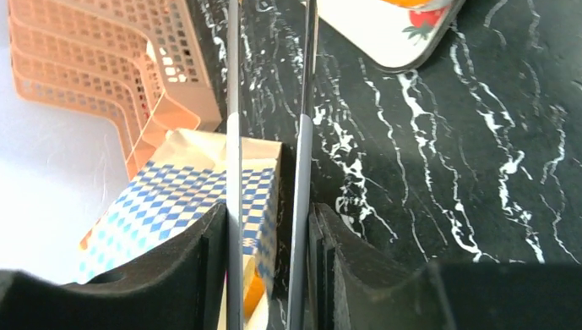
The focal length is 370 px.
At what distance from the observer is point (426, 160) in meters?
0.347

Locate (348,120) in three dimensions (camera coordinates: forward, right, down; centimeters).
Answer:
(41.7, 6.5, -5.0)

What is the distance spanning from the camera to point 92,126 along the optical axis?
0.875m

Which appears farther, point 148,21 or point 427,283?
point 148,21

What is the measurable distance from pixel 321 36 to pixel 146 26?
0.363m

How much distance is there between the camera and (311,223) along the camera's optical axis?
0.431ft

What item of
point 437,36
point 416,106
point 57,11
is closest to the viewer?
point 437,36

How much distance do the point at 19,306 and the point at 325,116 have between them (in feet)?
1.387

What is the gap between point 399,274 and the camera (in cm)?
7.5

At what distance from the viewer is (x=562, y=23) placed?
252mm

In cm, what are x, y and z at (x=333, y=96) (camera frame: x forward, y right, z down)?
(43.2, 5.0, -8.1)

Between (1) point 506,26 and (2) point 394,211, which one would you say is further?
(2) point 394,211

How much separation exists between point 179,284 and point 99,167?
0.898 m

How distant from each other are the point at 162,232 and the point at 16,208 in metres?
0.625

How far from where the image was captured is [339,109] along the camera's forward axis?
1.398ft

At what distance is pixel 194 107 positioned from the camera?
62.8 centimetres

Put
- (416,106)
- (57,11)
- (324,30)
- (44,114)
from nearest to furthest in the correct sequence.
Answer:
(416,106) < (324,30) < (57,11) < (44,114)

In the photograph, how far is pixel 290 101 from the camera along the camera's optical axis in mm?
494

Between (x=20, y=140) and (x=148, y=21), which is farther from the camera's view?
(x=20, y=140)

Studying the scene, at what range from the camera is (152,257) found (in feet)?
0.289

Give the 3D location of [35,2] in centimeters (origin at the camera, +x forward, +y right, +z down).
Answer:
(59.9, -42.3, -26.9)

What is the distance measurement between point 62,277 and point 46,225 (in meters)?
0.115

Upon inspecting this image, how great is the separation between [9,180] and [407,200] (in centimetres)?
80.4
